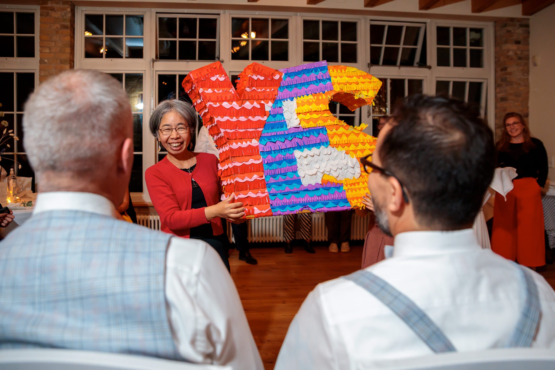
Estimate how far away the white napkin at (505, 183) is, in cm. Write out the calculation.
Edges: (514, 168), (504, 198)
Actual size ≈ 25.3 cm
Size in the image = sqrt((514 - 504)^2 + (198 - 168)^2) = 32 px
Focal length ≈ 410 px
Distance from the camera = focal length * actual size / size in the image = 410 * 25.3 / 32 = 324.2 cm
